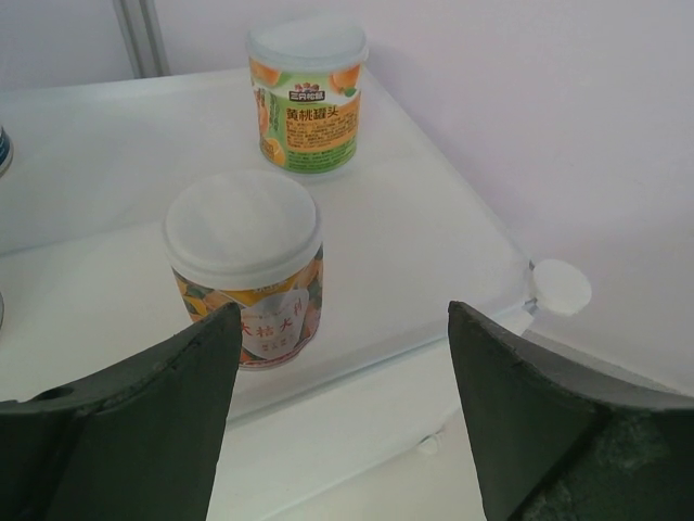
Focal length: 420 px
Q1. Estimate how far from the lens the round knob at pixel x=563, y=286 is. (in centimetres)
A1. Approximately 25.1 centimetres.

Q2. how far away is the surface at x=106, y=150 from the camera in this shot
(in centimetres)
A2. 30.1 centimetres, roughly.

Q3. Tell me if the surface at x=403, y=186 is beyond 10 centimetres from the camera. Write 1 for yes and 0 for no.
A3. 1

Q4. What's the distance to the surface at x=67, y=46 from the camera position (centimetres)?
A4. About 46.4 centimetres from the camera.

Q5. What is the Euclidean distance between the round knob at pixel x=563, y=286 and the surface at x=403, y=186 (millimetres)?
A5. ~125 millimetres

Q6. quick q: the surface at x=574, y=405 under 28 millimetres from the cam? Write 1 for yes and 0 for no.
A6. 0

